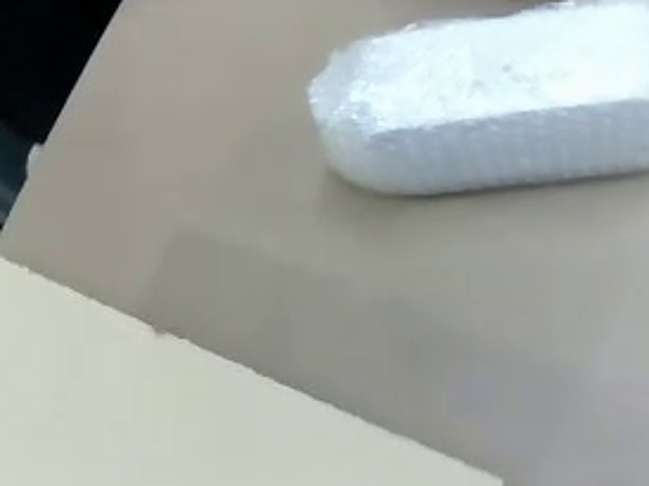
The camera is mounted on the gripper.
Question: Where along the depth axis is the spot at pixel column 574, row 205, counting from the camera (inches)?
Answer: 15.9 in

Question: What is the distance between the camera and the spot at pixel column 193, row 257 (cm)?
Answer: 45.8 cm

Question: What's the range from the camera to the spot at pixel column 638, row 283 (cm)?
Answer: 38.2 cm

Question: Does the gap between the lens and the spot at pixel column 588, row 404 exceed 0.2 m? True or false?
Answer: True

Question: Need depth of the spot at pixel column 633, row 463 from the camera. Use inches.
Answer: 14.1 in

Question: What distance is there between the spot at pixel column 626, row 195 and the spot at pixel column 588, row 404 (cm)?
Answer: 10.2 cm

